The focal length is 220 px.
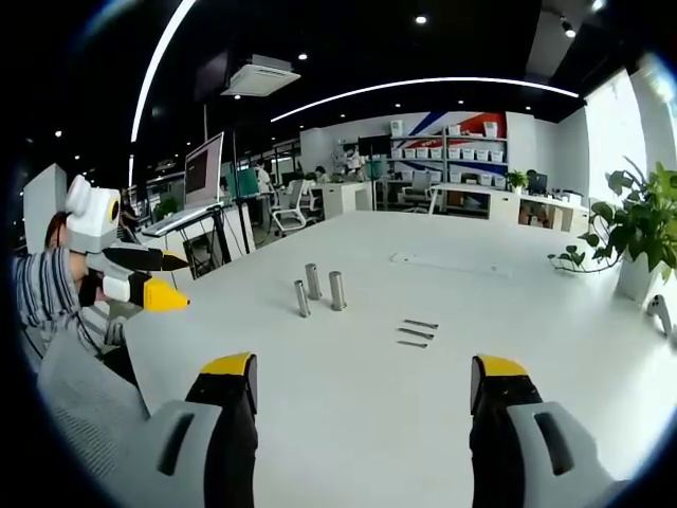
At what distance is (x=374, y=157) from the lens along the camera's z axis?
16.328 ft

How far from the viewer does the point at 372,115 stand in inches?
198.31

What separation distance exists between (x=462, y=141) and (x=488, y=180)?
3.563ft

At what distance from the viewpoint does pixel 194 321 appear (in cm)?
33.7

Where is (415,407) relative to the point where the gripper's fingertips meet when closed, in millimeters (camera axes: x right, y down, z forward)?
(60, 93, 63)

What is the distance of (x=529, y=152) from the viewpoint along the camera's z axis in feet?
11.312

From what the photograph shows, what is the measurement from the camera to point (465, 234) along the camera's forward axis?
72.3 cm

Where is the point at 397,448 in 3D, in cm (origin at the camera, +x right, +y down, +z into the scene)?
(4.0, 17.3, 14.7)

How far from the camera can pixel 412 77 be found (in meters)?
2.934

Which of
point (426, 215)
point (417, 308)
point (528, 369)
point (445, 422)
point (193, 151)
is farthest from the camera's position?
point (426, 215)

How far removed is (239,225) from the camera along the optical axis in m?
1.957

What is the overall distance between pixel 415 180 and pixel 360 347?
17.063ft

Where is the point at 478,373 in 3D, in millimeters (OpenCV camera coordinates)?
(77, 70, 108)

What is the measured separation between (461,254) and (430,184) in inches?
185.18

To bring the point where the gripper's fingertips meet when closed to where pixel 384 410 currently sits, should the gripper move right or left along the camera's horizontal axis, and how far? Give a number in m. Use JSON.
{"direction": "right", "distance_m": 0.028}

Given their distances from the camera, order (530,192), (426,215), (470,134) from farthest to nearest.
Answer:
(470,134) → (530,192) → (426,215)

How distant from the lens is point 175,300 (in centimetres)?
15.7

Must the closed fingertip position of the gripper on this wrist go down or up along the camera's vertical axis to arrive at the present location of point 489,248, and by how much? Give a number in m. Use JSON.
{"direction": "up", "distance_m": 0.093}

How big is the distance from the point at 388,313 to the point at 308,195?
3.737 meters

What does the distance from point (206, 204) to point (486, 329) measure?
32.95 inches

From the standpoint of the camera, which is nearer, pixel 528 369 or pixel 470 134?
pixel 528 369

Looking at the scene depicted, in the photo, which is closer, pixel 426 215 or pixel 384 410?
pixel 384 410

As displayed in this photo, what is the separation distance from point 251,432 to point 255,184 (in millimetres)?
1936

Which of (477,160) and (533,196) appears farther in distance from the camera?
(477,160)

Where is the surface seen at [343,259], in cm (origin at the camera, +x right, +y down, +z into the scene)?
(-2.5, 0.3, 57.4)

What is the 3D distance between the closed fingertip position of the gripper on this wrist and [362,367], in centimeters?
14.5

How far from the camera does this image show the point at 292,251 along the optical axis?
66.1 centimetres
